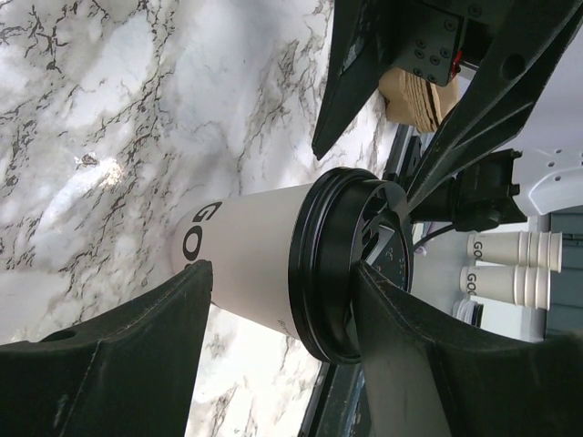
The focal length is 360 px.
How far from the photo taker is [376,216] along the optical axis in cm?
15.5

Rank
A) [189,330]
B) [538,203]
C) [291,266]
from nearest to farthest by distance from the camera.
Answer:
1. [189,330]
2. [291,266]
3. [538,203]

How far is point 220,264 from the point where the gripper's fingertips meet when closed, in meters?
0.038

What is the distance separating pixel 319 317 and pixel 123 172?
12.7cm

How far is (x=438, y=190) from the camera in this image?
1.525 ft

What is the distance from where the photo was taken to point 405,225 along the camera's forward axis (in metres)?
0.182

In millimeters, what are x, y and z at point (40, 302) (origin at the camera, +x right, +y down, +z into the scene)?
(-113, 36, 158)

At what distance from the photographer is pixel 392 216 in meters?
0.168

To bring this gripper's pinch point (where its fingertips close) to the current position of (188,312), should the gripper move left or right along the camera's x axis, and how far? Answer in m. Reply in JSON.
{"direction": "left", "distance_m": 0.028}

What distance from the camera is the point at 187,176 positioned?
8.61 inches

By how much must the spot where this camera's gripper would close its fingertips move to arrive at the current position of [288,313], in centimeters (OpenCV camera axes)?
(0.4, 1.7, -0.8)

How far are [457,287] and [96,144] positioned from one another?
0.797m

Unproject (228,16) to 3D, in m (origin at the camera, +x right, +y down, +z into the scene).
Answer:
(-0.045, -0.140, 0.241)

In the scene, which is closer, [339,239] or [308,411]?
[339,239]

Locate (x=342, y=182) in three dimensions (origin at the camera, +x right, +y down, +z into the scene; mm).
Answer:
(21, -17, 151)

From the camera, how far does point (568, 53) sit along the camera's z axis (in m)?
0.548

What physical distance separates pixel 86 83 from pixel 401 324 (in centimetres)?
17.8

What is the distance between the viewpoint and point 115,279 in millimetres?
184

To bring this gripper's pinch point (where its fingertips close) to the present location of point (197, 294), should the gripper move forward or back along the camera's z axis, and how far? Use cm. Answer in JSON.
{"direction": "back", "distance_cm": 2.4}

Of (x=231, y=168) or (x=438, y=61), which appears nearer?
(x=438, y=61)

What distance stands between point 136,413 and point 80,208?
12.5 cm

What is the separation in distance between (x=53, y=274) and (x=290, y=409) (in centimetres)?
23.1

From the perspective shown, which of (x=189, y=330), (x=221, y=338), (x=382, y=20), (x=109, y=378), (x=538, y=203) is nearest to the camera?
(x=109, y=378)

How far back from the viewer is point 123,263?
0.188 m

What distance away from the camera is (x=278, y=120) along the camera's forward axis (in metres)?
0.287

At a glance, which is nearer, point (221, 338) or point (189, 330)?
point (189, 330)

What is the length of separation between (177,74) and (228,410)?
8.90 inches
